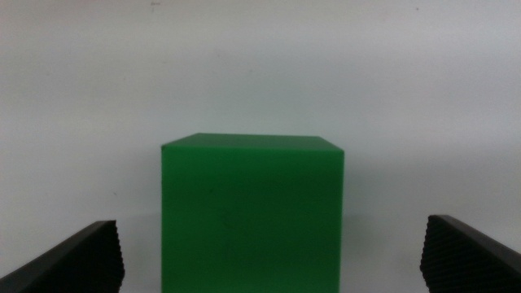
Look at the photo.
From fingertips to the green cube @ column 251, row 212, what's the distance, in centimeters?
1.7 centimeters
